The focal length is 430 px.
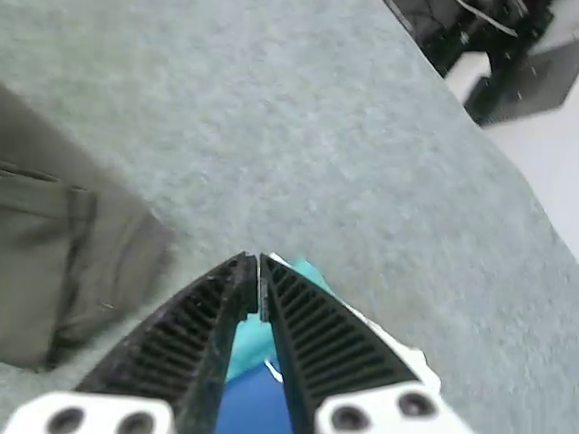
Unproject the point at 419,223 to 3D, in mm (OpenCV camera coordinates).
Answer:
(110, 6, 365)

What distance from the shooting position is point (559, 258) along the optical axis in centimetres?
43.5

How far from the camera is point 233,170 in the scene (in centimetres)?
29.8

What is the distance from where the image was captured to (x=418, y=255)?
14.29 inches

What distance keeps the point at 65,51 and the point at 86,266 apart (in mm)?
130

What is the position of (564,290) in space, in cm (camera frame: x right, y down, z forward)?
(27.6, 7.4, 43.8)

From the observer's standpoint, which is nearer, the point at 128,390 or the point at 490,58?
the point at 128,390

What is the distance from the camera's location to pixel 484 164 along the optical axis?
0.397m

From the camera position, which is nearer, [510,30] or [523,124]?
[523,124]

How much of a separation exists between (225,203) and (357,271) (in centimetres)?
11.8

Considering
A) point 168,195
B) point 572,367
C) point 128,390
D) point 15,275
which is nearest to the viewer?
point 128,390

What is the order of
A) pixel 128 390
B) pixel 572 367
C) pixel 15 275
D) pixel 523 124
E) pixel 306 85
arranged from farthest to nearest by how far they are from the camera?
pixel 523 124, pixel 572 367, pixel 306 85, pixel 15 275, pixel 128 390

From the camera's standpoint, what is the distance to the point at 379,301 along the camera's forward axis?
345 mm

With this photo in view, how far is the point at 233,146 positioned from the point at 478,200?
0.233 metres

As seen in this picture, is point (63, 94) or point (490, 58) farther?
point (490, 58)

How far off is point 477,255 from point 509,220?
0.171 ft

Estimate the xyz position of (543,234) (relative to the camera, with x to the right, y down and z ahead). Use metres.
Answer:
(0.249, 0.018, 0.427)

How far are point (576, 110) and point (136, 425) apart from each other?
110.9cm

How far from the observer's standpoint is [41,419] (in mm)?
71

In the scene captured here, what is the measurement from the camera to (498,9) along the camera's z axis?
144.2cm

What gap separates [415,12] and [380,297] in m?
1.221

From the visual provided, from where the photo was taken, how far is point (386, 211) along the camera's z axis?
1.152ft

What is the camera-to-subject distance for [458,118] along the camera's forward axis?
1.266 ft
